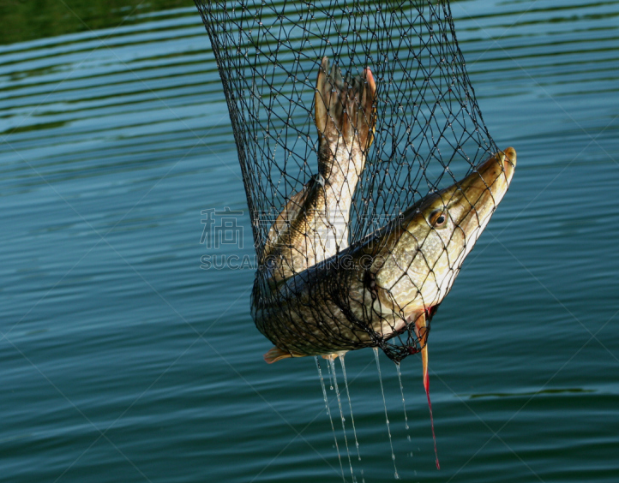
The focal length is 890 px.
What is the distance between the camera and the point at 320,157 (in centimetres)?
457

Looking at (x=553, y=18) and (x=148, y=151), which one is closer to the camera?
(x=148, y=151)

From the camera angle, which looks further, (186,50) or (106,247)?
(186,50)

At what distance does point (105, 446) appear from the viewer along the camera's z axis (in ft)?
21.8

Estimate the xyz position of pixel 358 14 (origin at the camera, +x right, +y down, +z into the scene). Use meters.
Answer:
(0.27, -1.26, 4.95)

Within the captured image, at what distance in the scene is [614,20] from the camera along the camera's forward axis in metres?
15.1

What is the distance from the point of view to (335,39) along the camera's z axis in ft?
45.7

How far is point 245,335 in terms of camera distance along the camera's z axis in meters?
7.82

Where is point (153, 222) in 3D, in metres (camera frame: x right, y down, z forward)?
(-1.83, -0.23, 10.44)

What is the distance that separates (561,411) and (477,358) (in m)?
0.89

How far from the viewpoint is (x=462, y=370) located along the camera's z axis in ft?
22.5

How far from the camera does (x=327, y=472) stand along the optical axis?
6.04 metres

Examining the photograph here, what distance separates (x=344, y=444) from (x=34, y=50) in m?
14.0

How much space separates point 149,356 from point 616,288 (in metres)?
4.03

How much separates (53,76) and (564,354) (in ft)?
40.6

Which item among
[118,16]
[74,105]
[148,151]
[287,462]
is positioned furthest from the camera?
[118,16]

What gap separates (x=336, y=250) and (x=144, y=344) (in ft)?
13.8

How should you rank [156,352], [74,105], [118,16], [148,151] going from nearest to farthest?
[156,352] → [148,151] → [74,105] → [118,16]

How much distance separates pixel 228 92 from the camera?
14.8 feet

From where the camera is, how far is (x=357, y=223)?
4.39 meters

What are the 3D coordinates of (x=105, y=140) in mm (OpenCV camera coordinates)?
(-3066, -1530, 13430)

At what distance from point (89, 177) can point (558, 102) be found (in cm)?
643
